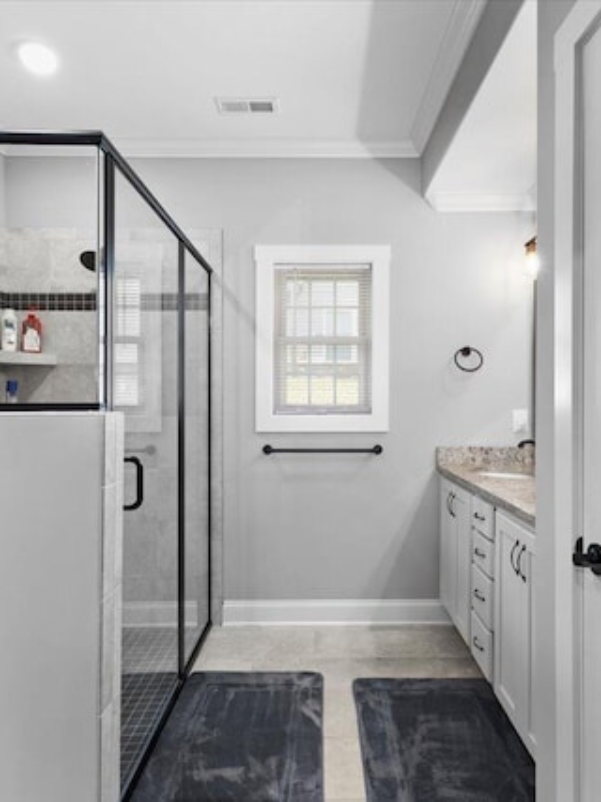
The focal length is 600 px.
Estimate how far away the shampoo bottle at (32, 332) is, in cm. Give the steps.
Edge pixels: (32, 311), (32, 353)
Physical size ≈ 10.9 cm
Size in pixels = 353 - 311 = 42 px
Distance = focal length · physical size / size in pixels = 600 · 10.9 / 42 = 155.7 cm
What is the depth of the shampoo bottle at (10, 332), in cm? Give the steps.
Edge pixels: (9, 308), (9, 351)
Physical size ≈ 11.1 cm
Size in pixels = 351 - 308 = 43 px
Distance = focal length · physical size / size in pixels = 600 · 11.1 / 43 = 154.9 cm
